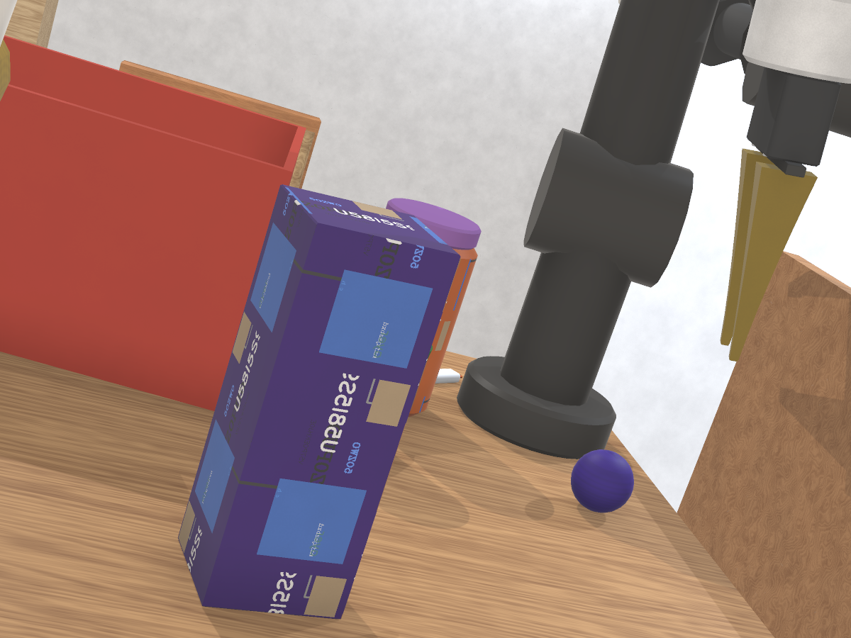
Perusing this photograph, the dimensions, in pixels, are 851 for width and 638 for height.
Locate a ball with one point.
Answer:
(602, 480)

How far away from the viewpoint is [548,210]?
0.991 metres

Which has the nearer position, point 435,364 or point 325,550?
point 325,550

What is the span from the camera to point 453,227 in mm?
964

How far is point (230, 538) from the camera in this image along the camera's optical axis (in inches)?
25.41

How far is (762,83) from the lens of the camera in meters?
0.804

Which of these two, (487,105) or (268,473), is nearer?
(268,473)

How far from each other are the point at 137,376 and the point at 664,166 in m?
0.416

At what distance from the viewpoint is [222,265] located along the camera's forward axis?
2.864ft

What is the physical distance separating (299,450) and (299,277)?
0.087 metres

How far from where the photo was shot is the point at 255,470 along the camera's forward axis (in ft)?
2.090

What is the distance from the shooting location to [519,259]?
4377 mm

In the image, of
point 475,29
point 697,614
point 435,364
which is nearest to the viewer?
point 697,614

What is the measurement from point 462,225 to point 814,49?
12.32 inches

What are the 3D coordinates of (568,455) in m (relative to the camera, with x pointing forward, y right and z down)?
(1.027, 0.109, 0.104)

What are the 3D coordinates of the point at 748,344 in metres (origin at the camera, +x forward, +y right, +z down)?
(1.267, 0.303, 0.024)

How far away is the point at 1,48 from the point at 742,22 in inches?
24.08

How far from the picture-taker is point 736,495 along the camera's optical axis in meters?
1.221
